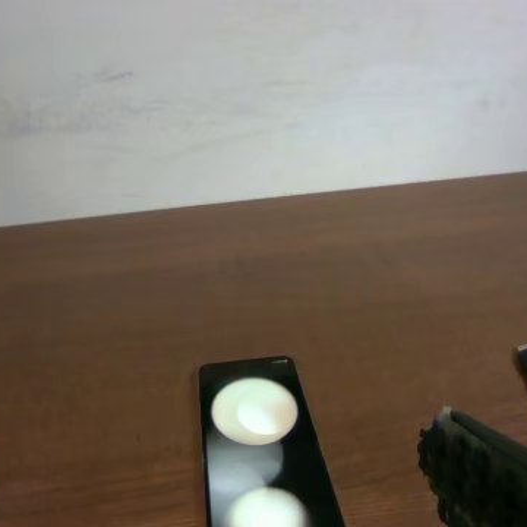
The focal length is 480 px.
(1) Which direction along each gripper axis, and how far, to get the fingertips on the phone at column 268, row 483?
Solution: Right 3.1 cm, down 16.1 cm and forward 11.8 cm.
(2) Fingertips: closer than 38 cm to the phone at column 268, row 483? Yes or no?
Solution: Yes.
